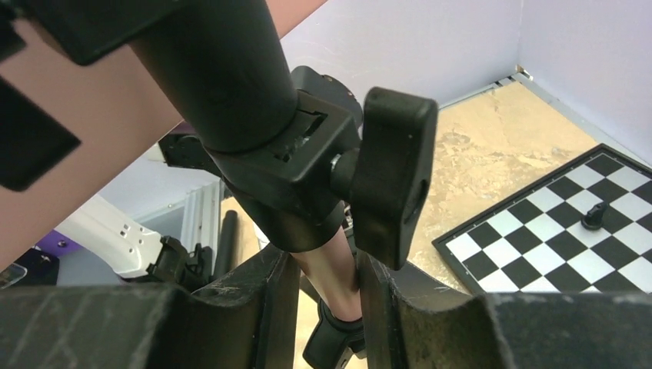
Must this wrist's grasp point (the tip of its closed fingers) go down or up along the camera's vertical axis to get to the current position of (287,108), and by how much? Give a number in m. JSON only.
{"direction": "up", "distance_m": 0.047}

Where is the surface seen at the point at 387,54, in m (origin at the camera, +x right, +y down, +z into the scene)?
(0.111, -0.273, 0.674)

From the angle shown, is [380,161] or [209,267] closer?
[380,161]

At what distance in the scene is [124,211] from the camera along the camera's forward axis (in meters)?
0.80

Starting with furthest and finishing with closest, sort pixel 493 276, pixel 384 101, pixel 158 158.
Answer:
pixel 493 276, pixel 158 158, pixel 384 101

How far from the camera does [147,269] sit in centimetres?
47.6

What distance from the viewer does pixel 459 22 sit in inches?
26.01

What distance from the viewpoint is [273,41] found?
0.251 ft

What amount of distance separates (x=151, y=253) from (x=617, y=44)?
0.76m

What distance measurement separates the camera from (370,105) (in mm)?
72

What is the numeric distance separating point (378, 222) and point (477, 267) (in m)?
0.43

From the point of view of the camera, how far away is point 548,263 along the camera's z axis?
0.43 metres

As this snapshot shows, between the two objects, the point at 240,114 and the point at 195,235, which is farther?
the point at 195,235

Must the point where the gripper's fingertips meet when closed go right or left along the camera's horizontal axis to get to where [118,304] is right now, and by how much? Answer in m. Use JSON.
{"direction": "left", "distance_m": 0.020}

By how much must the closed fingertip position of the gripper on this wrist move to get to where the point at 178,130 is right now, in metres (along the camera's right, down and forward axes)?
(-0.123, -0.074, 0.122)

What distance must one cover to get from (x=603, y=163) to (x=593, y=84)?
155mm

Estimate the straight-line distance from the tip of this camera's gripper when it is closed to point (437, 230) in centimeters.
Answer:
42.9

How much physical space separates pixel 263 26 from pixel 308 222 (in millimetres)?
50

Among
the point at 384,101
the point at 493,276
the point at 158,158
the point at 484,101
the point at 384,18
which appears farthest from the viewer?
the point at 484,101

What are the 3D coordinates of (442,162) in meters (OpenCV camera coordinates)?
(0.208, -0.050, 0.628)

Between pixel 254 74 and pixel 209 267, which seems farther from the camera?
pixel 209 267

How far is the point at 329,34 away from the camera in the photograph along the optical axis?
24.56 inches

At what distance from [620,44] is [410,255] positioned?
0.44m

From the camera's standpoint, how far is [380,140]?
7.5 cm

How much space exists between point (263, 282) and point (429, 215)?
0.52 metres

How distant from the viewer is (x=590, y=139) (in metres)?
0.55

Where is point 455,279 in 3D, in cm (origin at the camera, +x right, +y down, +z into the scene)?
(17.7, 12.9, 47.6)
